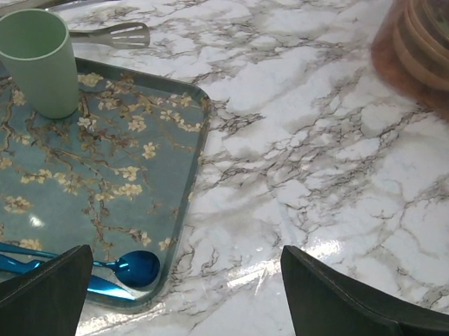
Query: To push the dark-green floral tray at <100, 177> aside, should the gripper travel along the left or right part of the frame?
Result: left
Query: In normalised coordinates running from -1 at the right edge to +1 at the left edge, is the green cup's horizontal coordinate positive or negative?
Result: positive
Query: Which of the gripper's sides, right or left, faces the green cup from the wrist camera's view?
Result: left
